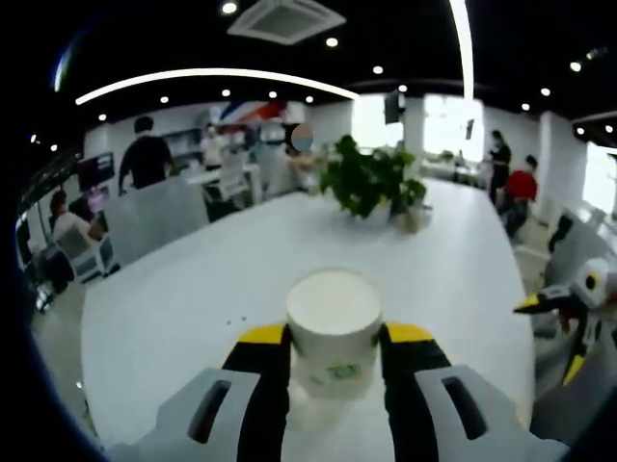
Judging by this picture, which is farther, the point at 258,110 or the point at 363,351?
the point at 258,110

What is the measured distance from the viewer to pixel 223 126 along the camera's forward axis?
13.099ft

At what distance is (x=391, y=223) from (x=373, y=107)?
17.597 feet

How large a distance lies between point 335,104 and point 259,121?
91.63 inches

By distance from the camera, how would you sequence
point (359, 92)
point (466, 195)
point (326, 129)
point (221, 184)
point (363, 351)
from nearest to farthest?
point (363, 351), point (466, 195), point (221, 184), point (359, 92), point (326, 129)

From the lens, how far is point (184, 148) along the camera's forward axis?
3.448 meters

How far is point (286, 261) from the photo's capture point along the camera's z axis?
1.861ft

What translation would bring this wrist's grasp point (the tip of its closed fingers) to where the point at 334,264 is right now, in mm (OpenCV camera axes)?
(15, 23, 425)

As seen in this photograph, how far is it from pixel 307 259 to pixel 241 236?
30.9 centimetres

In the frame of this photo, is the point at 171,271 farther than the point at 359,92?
No

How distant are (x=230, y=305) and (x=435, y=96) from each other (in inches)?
226.25

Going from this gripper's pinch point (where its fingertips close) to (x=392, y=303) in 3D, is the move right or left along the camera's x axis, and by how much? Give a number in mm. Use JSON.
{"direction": "right", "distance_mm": 137}

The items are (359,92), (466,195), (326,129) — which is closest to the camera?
(466,195)

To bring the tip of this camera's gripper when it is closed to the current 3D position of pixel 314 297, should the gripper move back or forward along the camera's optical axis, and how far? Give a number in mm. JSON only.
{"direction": "back", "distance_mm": 20}

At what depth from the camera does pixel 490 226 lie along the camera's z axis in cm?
74.1

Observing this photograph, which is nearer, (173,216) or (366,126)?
(173,216)

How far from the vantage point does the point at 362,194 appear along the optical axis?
64.5 cm

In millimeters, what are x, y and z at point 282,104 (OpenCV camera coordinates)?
(-1376, -3919, 5064)

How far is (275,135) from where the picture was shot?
16.506 ft

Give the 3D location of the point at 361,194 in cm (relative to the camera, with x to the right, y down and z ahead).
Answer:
(10.2, -13.5, 64.8)

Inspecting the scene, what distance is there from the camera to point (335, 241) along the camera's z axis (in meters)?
0.664

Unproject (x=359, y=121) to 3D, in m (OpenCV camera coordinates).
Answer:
(0.838, -3.248, 5.122)

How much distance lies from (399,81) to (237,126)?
4.078 m

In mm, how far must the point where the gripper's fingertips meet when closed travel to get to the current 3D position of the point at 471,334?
362

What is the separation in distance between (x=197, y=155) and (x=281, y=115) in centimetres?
272.2

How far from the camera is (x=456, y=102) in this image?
3501 mm
